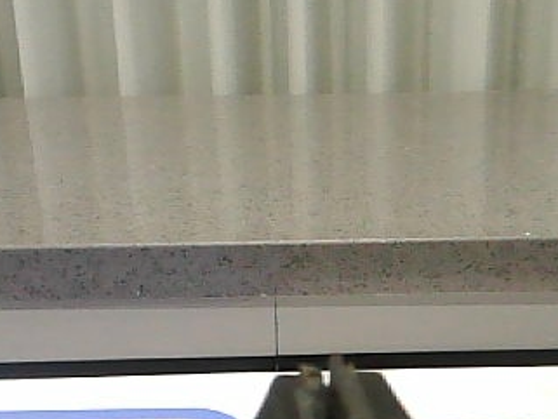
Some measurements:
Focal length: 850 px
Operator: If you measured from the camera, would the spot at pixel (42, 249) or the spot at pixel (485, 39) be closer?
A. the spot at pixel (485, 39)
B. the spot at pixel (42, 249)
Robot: B
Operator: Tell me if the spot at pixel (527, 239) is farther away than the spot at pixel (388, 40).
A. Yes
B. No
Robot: B
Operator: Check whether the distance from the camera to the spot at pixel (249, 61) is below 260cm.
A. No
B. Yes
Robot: B
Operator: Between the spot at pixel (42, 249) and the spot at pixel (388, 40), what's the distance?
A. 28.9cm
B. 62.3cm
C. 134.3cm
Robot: B
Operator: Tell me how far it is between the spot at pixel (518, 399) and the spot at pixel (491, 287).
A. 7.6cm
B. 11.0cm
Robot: A
